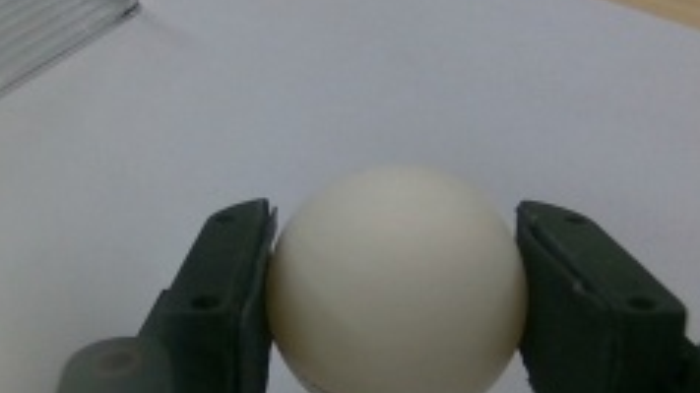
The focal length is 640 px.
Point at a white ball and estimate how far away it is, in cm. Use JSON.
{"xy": [394, 273], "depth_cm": 7.0}
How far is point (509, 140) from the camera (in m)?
0.231
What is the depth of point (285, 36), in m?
0.279
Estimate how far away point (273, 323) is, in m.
0.086
